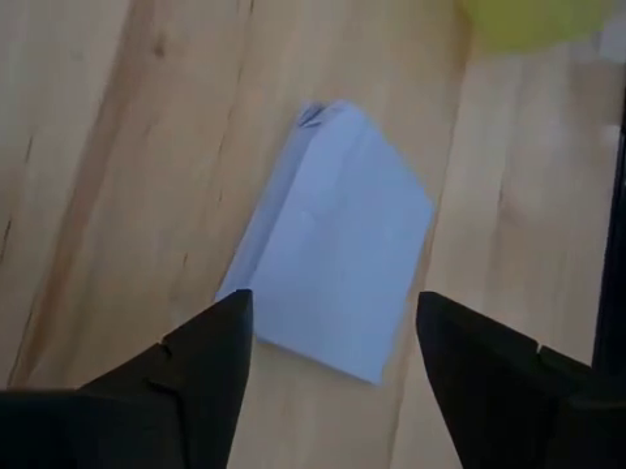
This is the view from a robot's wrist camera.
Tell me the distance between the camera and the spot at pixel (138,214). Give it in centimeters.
approximately 11.3 centimetres
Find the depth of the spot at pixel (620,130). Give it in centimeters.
approximately 32.5 centimetres
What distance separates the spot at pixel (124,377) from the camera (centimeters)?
approximately 6.1 centimetres
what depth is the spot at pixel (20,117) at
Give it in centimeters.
approximately 9.6 centimetres
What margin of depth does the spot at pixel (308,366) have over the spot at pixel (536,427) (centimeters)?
approximately 9.0 centimetres
